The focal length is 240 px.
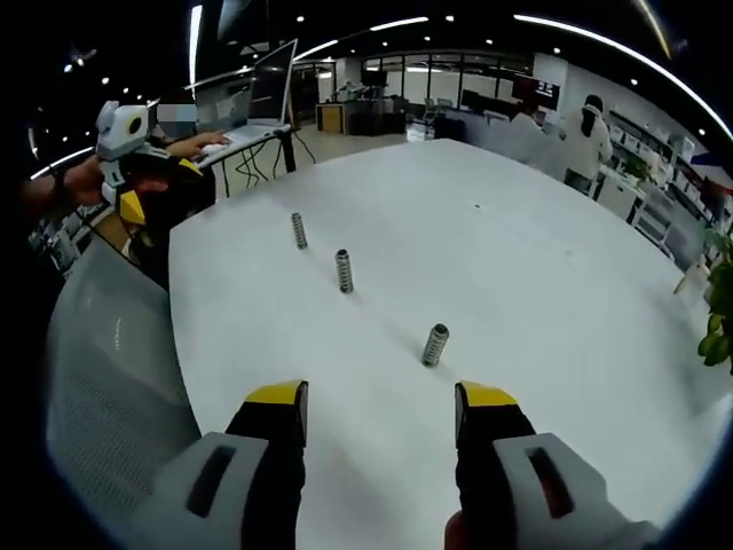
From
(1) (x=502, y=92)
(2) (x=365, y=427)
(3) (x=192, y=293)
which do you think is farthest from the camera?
(1) (x=502, y=92)

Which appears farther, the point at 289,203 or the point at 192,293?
the point at 289,203

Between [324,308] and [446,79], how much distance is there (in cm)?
628.4

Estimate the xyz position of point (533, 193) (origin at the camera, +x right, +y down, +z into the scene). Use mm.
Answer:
(453, -251, 563)

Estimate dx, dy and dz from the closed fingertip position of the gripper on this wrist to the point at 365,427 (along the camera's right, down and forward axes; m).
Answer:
(-0.013, 0.066, 0.056)

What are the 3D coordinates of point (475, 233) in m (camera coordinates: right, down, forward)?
(0.173, -0.082, 0.393)

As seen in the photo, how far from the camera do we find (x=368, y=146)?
3.72 metres

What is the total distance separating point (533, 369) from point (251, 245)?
445 millimetres

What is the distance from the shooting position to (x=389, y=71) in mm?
4243

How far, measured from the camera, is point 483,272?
1.057 feet

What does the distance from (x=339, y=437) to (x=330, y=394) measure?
4.2cm

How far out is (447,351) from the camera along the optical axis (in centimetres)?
23.6

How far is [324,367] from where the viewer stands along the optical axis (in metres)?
0.23

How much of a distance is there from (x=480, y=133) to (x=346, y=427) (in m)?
4.68

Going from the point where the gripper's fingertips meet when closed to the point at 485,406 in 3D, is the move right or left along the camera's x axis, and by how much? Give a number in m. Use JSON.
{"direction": "right", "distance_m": 0.039}

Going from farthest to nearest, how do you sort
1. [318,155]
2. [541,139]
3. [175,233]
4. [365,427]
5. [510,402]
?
[318,155], [541,139], [175,233], [365,427], [510,402]

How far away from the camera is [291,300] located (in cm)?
28.7

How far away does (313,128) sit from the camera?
492.3cm

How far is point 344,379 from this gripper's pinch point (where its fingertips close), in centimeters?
10.2

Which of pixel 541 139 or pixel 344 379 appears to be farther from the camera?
pixel 541 139

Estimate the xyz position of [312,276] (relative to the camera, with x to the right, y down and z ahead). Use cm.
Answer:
(-8.6, -0.4, 31.8)

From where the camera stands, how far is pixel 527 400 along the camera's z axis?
0.19 meters

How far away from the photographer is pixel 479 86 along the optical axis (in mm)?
3862

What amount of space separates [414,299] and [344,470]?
0.20 m

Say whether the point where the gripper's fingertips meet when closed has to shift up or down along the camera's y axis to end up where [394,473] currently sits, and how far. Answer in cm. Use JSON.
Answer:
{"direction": "down", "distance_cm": 9.6}

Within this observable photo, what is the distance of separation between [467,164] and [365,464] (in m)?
0.82
